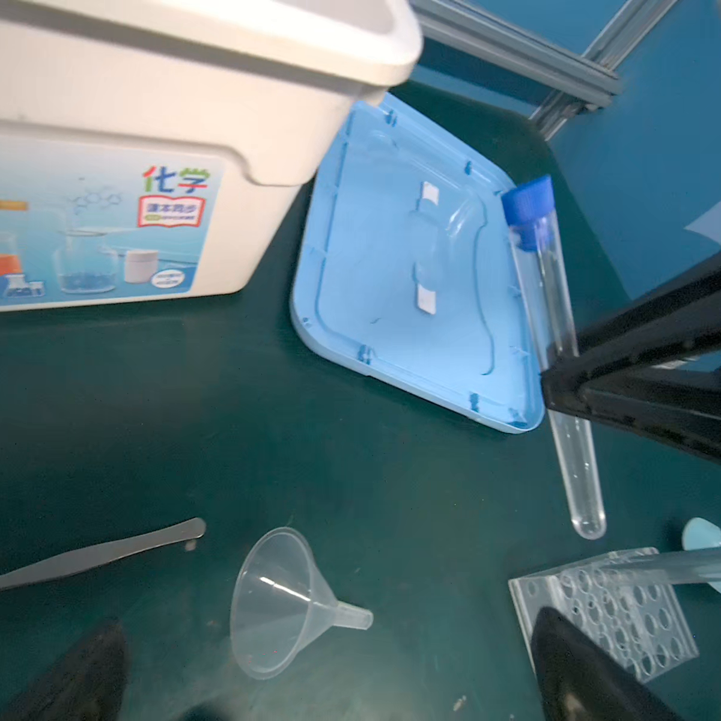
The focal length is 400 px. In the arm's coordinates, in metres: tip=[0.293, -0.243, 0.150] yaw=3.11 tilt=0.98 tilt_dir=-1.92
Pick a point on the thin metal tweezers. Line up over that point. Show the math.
Thin metal tweezers: at (50, 568)
Where the gripper would land: (206, 622)
Error right in the image ≈ -0.075 m
Error up in the image ≈ 0.023 m
Image right, in the arm's axes = (cos(yaw), sin(yaw)) = (cos(3.11), sin(3.11)) = (-1.000, 0.032)
Image up, in the arm's axes = (-sin(yaw), cos(yaw)) = (-0.032, -1.000)
Move = error right × image right + error up × image up = -0.075 × (-1.000, 0.032) + 0.023 × (-0.032, -1.000) = (0.074, -0.025) m
New position = tip + move = (0.293, -0.243) + (0.074, -0.025) = (0.367, -0.268) m
Distance to move = √(0.074² + (-0.025)²) = 0.078 m
Lined up to begin with (within 0.02 m)? 0.078 ≥ 0.02, so no
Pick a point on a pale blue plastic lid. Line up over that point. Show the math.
Pale blue plastic lid: at (383, 280)
Where the gripper would land: (206, 622)
Error right in the image ≈ 0.116 m
Error up in the image ≈ 0.241 m
Image right, in the arm's axes = (cos(yaw), sin(yaw)) = (cos(3.11), sin(3.11)) = (-1.000, 0.032)
Image up, in the arm's axes = (-sin(yaw), cos(yaw)) = (-0.032, -1.000)
Move = error right × image right + error up × image up = 0.116 × (-1.000, 0.032) + 0.241 × (-0.032, -1.000) = (-0.124, -0.237) m
New position = tip + move = (0.293, -0.243) + (-0.124, -0.237) = (0.169, -0.480) m
Distance to move = √((-0.124)² + (-0.237)²) = 0.267 m
Lined up to begin with (within 0.02 m)? 0.267 ≥ 0.02, so no
